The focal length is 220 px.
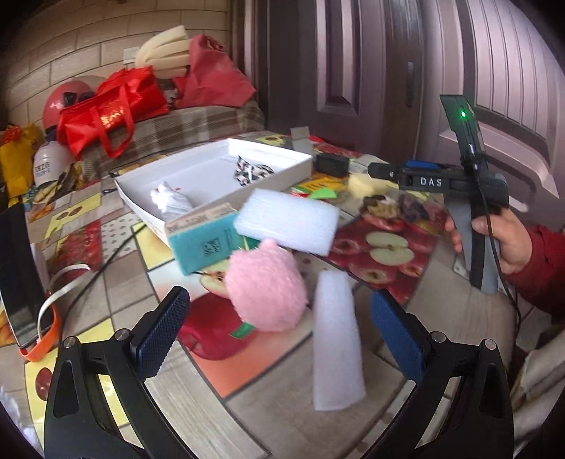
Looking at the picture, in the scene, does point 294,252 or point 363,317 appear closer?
point 363,317

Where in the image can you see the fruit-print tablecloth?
(384,247)

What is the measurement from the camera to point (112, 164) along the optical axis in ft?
1.815

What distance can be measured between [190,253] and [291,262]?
98 mm

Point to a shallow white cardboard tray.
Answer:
(170,180)

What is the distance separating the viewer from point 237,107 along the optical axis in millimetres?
723

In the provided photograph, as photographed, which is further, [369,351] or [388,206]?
[388,206]

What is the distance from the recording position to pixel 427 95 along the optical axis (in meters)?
0.478

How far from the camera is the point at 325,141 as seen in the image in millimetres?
901

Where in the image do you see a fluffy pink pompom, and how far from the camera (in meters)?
(265, 286), 0.156 meters

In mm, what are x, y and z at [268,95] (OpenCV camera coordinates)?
(-46, -579, 800)

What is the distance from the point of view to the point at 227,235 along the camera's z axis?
211mm

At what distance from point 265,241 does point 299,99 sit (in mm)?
959

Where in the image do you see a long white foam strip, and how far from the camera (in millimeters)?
[337, 339], 108 millimeters

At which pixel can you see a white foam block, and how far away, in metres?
[287, 226], 0.188 metres

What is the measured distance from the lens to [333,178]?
422mm

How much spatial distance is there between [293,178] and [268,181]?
66 mm

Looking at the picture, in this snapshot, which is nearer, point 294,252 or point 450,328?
point 450,328

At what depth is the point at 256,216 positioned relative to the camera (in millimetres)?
194

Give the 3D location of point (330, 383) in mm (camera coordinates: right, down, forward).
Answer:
(26, 79, 91)

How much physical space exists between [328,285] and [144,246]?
0.229 m

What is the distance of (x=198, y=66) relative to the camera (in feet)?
1.888
